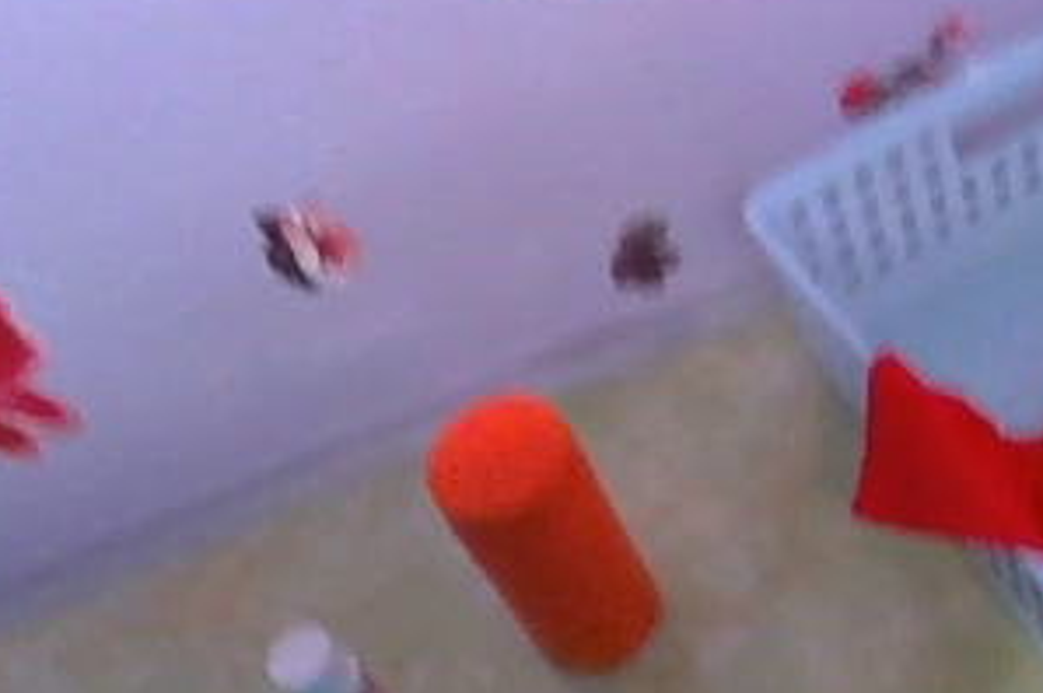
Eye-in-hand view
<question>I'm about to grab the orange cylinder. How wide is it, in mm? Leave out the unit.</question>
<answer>49</answer>
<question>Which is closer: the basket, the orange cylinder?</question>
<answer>orange cylinder</answer>
